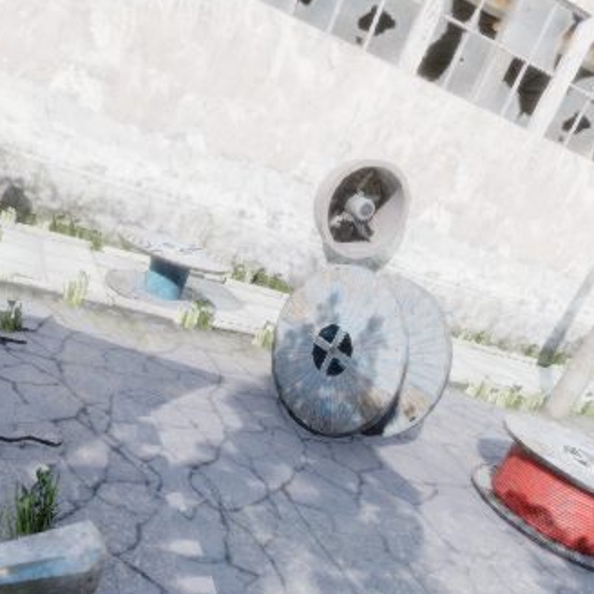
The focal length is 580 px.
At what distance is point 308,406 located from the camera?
23.8 ft

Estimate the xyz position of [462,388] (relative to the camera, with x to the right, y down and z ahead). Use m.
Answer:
(3.24, 1.90, 12.18)

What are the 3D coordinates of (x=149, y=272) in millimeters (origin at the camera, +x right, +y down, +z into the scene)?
(-2616, -408, 9987)

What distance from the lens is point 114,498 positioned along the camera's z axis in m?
4.43

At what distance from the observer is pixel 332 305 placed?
7217mm

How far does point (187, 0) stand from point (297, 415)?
8324 mm

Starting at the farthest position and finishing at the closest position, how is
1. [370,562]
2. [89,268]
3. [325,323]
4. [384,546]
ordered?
[89,268], [325,323], [384,546], [370,562]

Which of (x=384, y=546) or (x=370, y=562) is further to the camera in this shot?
(x=384, y=546)

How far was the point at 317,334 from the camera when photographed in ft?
24.0

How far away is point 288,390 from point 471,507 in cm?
256

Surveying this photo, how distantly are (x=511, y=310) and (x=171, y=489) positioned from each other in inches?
578

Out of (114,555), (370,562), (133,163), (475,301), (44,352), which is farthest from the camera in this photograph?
(475,301)

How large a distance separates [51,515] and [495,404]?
9.94m

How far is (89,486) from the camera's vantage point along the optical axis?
445cm

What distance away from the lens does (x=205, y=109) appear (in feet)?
39.7

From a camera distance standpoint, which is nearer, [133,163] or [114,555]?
[114,555]

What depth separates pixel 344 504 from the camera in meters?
5.89

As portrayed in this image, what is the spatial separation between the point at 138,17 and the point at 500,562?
10.6 metres

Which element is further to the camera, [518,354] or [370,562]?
[518,354]

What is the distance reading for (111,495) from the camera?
446 cm

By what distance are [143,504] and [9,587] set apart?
5.45 ft

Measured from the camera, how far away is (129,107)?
11465 millimetres

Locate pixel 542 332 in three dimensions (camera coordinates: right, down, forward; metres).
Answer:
(7.10, 1.17, 18.53)
